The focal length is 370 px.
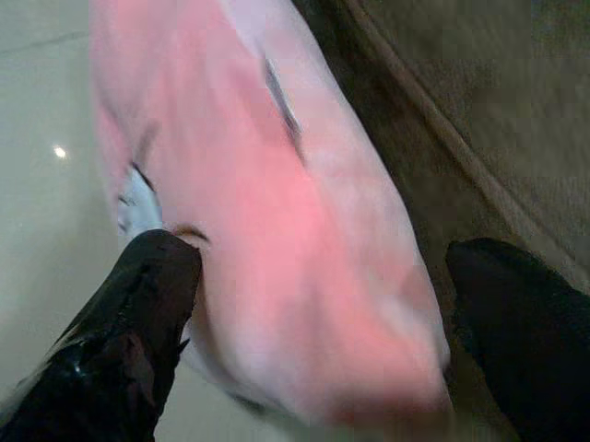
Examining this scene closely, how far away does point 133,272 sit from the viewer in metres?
0.07

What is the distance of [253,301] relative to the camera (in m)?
0.09

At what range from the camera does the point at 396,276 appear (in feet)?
0.29

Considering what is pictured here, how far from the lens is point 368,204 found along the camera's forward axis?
0.301 ft

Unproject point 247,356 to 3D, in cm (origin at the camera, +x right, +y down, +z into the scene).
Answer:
(-1.2, 3.5, 9.3)

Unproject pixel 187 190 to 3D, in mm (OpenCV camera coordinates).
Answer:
(-31, -8, 108)

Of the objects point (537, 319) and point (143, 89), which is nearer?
point (537, 319)

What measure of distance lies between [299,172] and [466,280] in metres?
0.05

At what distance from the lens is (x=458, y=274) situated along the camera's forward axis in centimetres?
8.6

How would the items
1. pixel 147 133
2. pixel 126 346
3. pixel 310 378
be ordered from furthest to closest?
pixel 147 133 > pixel 310 378 > pixel 126 346

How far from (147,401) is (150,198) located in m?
0.08

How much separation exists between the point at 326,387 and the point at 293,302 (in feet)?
0.07

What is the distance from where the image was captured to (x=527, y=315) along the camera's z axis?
0.241ft

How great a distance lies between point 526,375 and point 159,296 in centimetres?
7.4

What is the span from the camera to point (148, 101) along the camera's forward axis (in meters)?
0.13

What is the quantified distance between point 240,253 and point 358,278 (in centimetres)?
3.0

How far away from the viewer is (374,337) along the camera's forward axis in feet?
0.26

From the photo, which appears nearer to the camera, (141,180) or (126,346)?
(126,346)

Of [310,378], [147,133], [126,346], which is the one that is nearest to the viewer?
[126,346]

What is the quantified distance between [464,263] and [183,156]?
0.268 feet

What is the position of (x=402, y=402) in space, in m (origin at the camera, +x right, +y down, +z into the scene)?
(0.022, 0.038, 0.077)

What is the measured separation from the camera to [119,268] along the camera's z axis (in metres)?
0.08

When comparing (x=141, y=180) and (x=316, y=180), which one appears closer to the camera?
(x=316, y=180)
